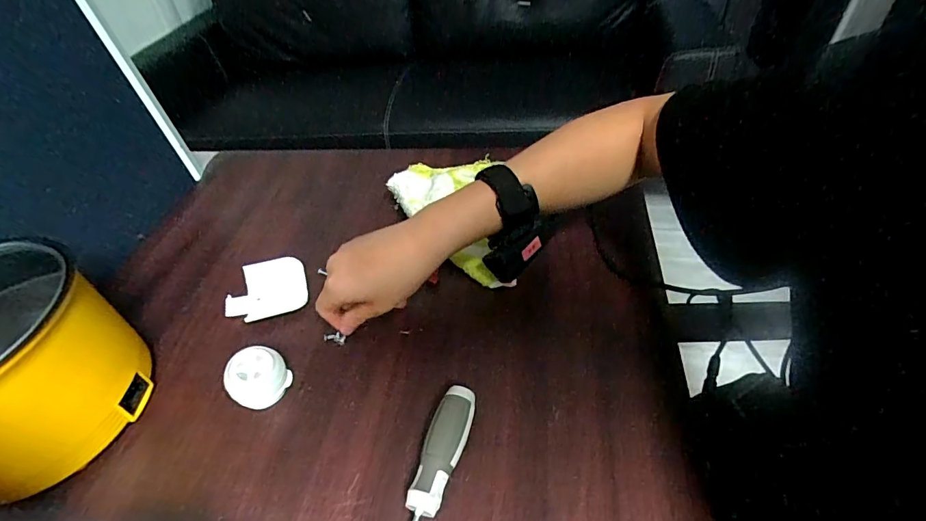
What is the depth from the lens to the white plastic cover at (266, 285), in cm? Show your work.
Edge pixels: (224, 300), (307, 281)
Actual size across the view ≈ 8.8 cm
Size in the image = √((307 - 224)² + (300 - 281)²) = 85 px
Focal length ≈ 450 px
Depth = focal length × actual size / size in the image = 450 × 8.8 / 85 = 46.6 cm
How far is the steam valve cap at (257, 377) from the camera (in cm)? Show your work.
Edge pixels: (222, 377), (293, 377)
Actual size across the view ≈ 5.8 cm
Size in the image = 293 - 222 = 71 px
Depth = focal length × actual size / size in the image = 450 × 5.8 / 71 = 36.8 cm
